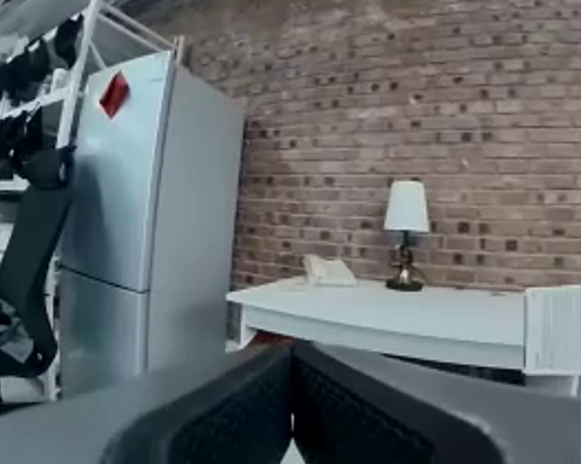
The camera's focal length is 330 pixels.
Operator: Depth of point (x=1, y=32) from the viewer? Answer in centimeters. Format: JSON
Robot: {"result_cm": 225.1}
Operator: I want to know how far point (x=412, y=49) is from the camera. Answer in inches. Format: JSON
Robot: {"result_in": 48.8}
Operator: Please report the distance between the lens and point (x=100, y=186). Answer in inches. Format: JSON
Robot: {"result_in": 44.0}
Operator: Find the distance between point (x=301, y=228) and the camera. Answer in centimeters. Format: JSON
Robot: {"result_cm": 144.2}
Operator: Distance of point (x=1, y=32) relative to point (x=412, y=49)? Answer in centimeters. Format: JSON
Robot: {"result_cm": 369.7}
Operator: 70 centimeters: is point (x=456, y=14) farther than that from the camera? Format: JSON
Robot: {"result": true}
